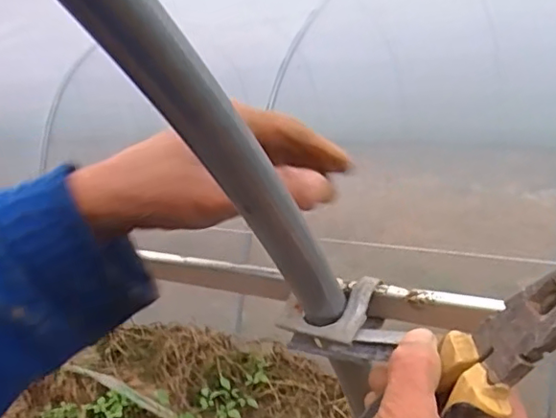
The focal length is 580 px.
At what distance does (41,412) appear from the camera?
2.21 m

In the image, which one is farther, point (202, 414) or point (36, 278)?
point (202, 414)

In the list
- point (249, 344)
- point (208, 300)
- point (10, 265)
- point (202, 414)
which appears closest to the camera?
point (10, 265)

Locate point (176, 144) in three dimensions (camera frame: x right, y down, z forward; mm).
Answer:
(-55, -35, 315)

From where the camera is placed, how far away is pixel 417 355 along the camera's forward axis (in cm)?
27.9

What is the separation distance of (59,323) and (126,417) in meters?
1.95

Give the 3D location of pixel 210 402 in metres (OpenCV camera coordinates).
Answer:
(-0.244, 0.698, 2.077)

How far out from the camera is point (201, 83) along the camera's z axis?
0.21 metres

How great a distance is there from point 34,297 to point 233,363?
76.01 inches

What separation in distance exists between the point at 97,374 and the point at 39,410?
0.25 meters

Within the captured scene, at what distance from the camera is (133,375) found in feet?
7.46

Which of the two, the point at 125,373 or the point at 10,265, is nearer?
the point at 10,265

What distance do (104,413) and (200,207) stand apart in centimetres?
203.0

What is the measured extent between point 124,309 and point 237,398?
5.992ft

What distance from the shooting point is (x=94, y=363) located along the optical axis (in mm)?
2324

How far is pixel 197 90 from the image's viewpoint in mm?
210

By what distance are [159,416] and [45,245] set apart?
1951mm

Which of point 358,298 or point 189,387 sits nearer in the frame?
point 358,298

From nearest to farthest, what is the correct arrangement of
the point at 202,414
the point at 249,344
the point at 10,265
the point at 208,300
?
the point at 10,265 < the point at 202,414 < the point at 249,344 < the point at 208,300

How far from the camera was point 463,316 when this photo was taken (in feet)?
1.03

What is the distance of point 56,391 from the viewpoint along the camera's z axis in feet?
7.63

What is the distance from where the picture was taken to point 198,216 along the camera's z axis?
0.32 meters

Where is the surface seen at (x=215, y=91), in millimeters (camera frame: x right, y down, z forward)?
(-24, -45, 218)
